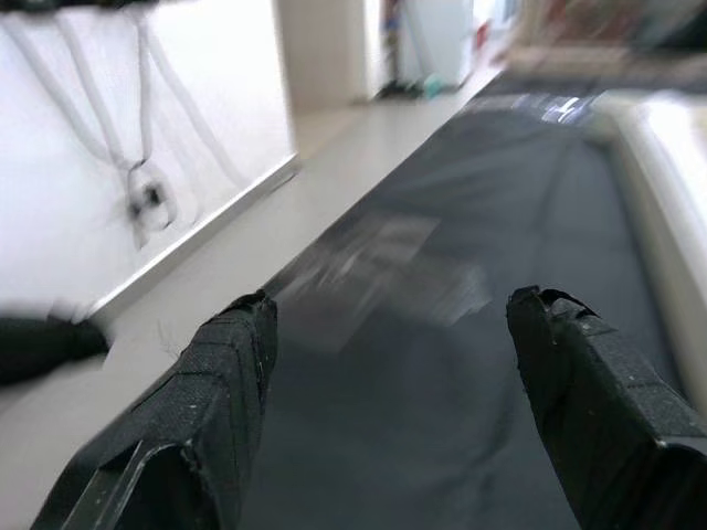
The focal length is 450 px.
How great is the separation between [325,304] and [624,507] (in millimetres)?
235

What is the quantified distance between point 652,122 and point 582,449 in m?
0.456

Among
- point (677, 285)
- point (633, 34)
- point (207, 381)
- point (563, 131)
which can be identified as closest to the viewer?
point (207, 381)

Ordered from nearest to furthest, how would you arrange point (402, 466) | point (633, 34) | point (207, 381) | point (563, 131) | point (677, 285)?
point (207, 381) → point (402, 466) → point (677, 285) → point (563, 131) → point (633, 34)

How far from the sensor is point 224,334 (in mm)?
84

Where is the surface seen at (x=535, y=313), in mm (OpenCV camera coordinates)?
(36, 11, 92)

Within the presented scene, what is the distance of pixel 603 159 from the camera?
0.468 meters

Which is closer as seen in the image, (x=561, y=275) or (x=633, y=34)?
(x=561, y=275)

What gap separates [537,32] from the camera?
1061 millimetres

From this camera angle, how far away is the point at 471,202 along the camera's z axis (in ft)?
1.322

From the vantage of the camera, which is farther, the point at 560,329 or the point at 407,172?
the point at 407,172

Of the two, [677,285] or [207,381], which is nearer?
[207,381]

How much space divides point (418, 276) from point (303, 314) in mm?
84

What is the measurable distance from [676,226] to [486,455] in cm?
22.0

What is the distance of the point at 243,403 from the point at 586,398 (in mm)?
57

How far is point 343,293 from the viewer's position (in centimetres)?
30.3

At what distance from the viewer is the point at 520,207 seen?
390 mm

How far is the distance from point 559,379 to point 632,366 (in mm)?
13

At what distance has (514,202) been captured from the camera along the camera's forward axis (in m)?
0.397

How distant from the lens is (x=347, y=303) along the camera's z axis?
0.961 ft

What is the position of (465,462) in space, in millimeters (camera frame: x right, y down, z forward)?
(45, 84, 189)

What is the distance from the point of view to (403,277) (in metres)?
0.314

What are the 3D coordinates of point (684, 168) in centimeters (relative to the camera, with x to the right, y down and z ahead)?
(26.1, -7.3, 36.6)
